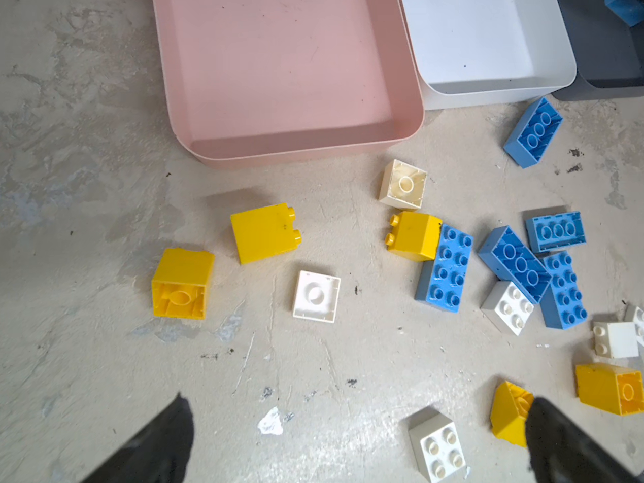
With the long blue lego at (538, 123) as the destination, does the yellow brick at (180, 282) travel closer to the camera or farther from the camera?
farther
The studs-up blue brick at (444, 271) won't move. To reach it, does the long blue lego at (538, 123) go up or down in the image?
down
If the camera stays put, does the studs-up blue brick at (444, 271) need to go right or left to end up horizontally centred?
left
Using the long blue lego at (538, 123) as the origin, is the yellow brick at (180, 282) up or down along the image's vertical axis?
down
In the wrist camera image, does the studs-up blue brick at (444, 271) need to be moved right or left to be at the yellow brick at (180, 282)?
left
